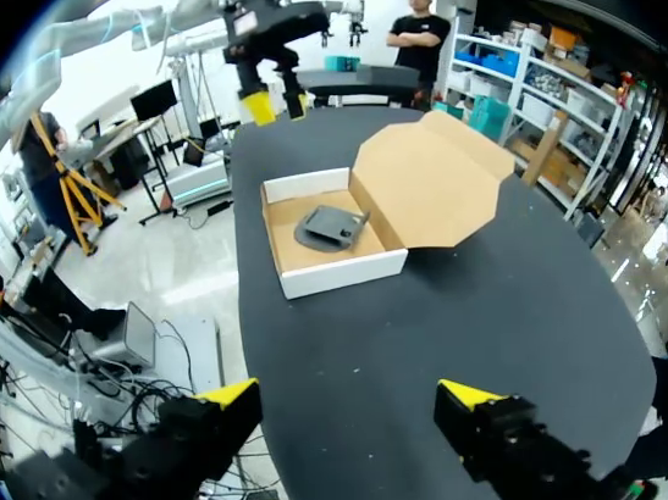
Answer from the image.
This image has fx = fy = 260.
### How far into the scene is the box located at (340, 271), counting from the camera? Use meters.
About 0.275 meters.

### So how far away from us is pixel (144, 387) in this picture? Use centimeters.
Looks like 71.3 centimeters.

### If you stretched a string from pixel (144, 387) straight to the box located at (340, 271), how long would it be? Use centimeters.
Roughly 102.8 centimeters.

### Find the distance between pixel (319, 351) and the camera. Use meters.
Depth: 0.245 meters.

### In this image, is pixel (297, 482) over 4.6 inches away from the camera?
Yep

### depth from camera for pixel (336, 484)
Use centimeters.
The depth is 15.2 centimeters.

